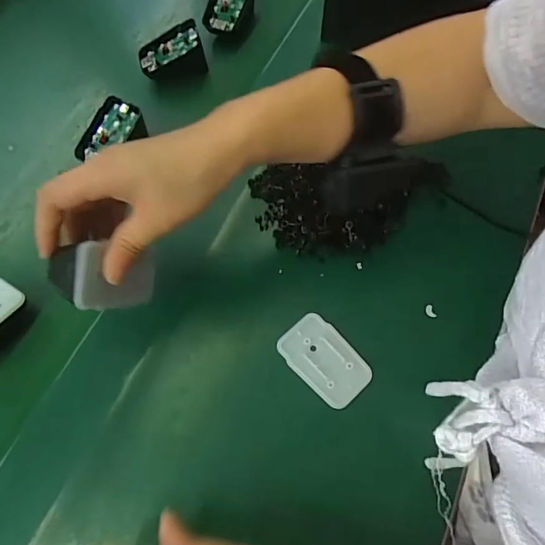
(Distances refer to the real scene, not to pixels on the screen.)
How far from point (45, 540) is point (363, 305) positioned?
0.286m

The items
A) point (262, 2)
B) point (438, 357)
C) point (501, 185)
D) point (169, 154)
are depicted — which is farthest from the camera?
point (262, 2)

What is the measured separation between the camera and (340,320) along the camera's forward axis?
37.3cm

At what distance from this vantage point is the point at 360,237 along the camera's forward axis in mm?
370

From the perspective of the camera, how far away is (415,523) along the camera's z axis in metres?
0.307

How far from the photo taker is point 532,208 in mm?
417

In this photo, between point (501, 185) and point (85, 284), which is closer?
point (85, 284)

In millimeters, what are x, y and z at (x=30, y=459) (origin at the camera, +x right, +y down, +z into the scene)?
(-172, 134, 307)

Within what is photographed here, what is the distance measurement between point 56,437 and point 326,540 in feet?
0.677

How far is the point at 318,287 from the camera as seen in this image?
1.224ft

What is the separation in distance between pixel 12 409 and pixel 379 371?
28.9 cm

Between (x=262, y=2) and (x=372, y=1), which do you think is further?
(x=262, y=2)

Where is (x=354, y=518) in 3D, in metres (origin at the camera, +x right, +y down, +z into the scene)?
(0.059, 0.178, 0.312)

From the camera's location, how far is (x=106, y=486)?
0.301m

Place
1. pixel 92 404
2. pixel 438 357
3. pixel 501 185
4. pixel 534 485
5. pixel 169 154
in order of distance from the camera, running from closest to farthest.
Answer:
pixel 534 485 < pixel 169 154 < pixel 92 404 < pixel 438 357 < pixel 501 185

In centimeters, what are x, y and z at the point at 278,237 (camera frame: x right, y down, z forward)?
(0.5, -3.1, 37.8)

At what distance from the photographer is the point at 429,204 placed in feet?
1.206

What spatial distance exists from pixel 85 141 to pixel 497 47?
34.0 centimetres

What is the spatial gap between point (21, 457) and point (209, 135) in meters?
0.262

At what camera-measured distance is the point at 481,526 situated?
0.298 metres

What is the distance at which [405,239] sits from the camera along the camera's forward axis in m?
0.371

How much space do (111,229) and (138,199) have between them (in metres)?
0.074

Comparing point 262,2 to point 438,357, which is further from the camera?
point 262,2
